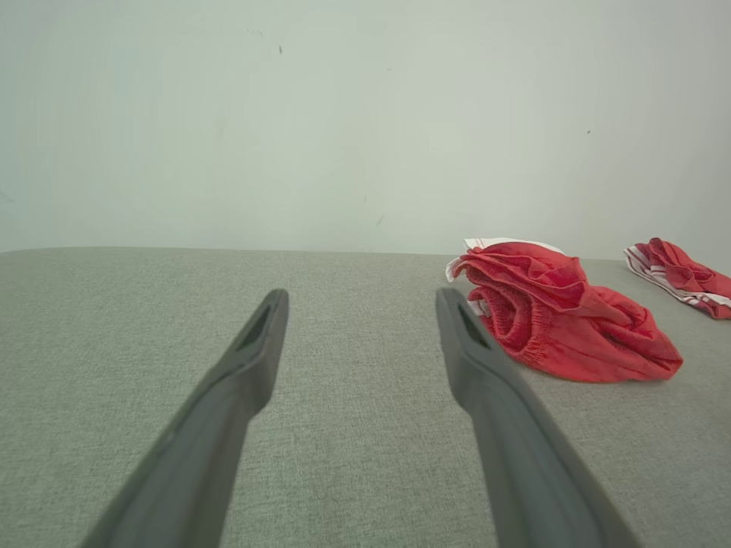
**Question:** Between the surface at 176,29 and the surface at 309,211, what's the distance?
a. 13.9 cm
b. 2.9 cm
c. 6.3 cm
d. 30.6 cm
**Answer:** d

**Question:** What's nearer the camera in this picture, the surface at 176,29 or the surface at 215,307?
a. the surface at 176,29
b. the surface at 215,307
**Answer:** b

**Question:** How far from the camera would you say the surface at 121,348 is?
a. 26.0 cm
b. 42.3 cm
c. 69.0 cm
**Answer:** a

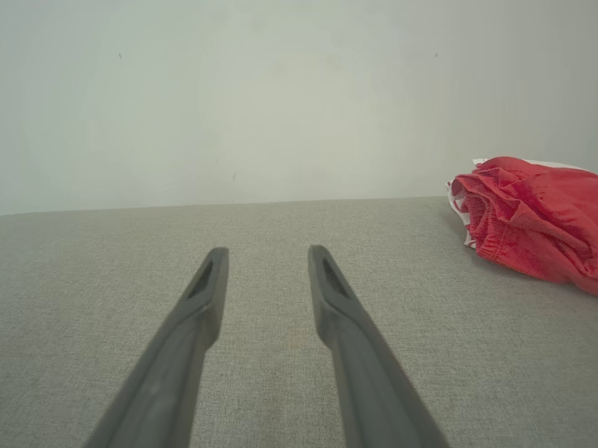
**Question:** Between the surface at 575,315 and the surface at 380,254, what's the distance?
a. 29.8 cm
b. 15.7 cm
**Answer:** b

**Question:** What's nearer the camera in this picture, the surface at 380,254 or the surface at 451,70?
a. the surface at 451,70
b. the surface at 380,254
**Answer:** b

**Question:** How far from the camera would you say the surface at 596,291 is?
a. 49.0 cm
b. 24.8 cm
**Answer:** b

